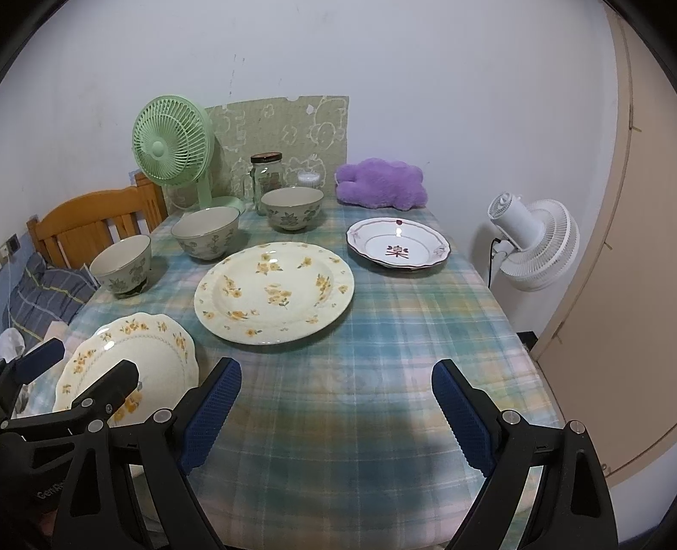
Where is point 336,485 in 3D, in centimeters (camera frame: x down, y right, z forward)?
(16.5, -0.1, 15.9)

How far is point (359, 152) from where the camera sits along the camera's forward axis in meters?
0.637

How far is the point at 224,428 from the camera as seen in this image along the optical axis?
195mm

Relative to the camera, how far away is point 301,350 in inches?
10.90

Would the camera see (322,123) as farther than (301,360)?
Yes

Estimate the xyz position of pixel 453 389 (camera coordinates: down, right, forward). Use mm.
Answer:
(43, 44, 87)

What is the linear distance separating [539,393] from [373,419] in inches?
7.87

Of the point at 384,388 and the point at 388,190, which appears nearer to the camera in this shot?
the point at 384,388

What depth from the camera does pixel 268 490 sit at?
15.1 centimetres

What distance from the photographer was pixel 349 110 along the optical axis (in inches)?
22.47

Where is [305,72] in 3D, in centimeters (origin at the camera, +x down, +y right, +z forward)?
(-50.2, -7.8, 50.6)

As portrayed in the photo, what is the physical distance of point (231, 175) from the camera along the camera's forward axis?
2.140 feet

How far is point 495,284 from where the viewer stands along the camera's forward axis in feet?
2.978

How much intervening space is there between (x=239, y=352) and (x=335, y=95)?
61.1 cm

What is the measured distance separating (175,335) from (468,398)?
28.7 centimetres

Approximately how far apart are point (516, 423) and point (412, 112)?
0.706 m

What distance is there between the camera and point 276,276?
14.80 inches

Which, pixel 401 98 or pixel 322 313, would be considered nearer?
pixel 322 313

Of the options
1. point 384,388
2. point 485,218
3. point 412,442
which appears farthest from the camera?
point 485,218

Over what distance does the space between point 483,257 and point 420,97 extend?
568 mm

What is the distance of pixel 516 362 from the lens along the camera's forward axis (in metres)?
0.254

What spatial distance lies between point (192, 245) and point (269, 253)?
0.417 feet

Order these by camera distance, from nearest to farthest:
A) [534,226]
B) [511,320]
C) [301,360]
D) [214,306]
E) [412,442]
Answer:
[412,442], [301,360], [214,306], [534,226], [511,320]
